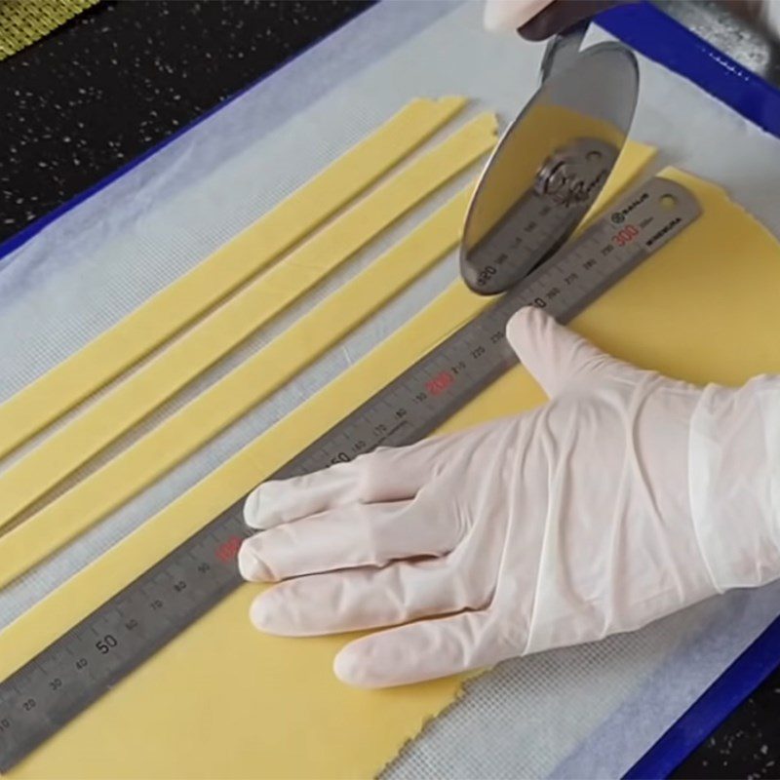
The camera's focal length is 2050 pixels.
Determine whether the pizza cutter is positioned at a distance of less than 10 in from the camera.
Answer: Nope
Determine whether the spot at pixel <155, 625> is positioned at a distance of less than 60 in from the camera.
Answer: Yep
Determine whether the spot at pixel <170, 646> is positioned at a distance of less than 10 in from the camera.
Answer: Nope
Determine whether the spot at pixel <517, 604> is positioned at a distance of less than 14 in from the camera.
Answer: Nope
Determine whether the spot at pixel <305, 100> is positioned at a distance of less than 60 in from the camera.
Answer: Yep
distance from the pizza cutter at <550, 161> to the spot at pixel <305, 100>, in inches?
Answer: Around 5.1 in.
